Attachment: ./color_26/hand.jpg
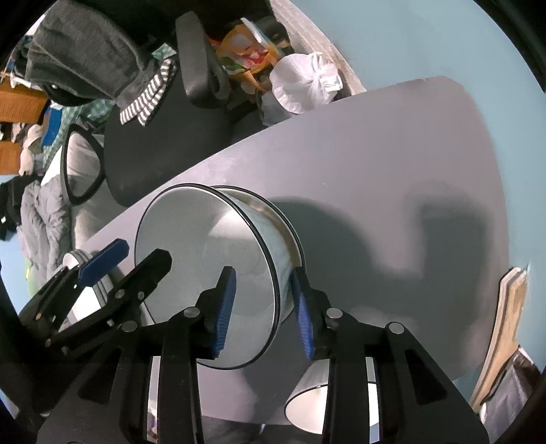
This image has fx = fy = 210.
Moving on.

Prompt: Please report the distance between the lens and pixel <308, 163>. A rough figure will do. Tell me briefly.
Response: Estimated at 17 centimetres.

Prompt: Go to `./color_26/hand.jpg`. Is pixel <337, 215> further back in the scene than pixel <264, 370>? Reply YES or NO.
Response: NO

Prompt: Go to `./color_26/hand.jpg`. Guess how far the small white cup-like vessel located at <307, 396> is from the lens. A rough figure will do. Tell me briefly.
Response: Estimated at 13 centimetres.

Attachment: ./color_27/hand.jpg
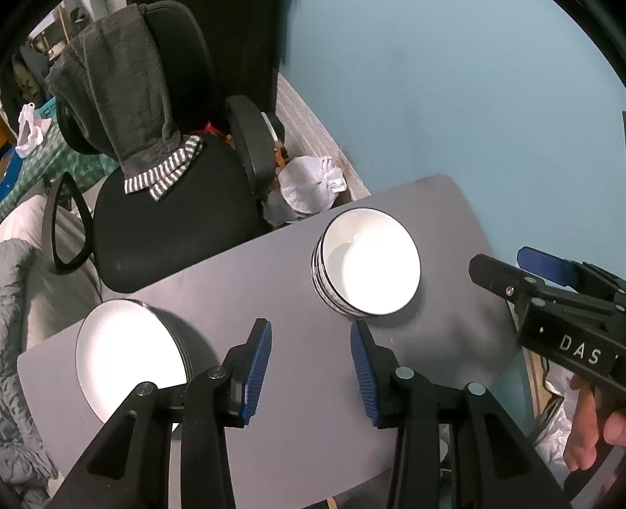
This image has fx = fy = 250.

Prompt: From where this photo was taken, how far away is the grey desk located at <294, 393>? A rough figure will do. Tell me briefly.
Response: 27 centimetres from the camera.

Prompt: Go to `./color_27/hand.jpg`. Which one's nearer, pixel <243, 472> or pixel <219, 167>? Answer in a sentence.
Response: Pixel <243, 472> is closer.

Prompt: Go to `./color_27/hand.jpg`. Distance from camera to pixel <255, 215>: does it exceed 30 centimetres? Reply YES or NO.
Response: YES

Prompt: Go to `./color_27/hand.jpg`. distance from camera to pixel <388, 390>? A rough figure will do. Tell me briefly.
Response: Looks like 7 centimetres.

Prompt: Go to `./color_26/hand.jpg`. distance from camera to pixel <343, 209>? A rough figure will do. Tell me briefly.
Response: Roughly 17 centimetres.

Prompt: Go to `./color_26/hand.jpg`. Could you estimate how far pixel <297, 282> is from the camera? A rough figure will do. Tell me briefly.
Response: Approximately 11 centimetres.

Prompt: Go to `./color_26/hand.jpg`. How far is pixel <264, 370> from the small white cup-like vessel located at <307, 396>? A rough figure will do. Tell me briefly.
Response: Somewhere around 9 centimetres.

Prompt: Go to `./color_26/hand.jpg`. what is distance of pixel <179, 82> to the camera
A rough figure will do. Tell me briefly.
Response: Looks like 43 centimetres.

